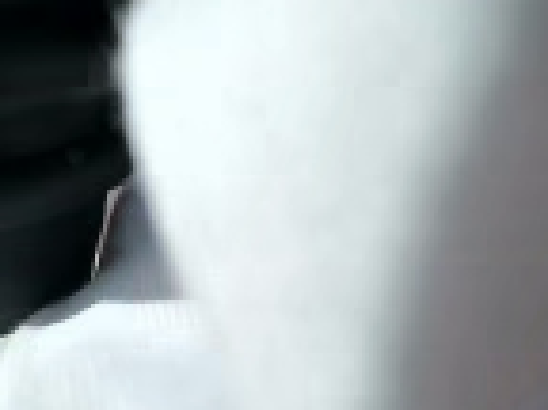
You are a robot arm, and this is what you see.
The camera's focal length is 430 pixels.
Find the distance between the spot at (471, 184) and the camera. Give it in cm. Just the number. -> 7.0
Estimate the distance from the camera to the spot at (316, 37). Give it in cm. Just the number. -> 6.4
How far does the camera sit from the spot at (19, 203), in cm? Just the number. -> 5.7
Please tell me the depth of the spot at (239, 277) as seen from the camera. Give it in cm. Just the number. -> 7.4
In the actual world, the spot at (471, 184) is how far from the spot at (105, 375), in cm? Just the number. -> 6.0
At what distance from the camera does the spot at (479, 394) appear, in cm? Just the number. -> 7.8
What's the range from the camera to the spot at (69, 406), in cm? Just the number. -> 5.6
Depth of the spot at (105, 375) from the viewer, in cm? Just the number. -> 5.8
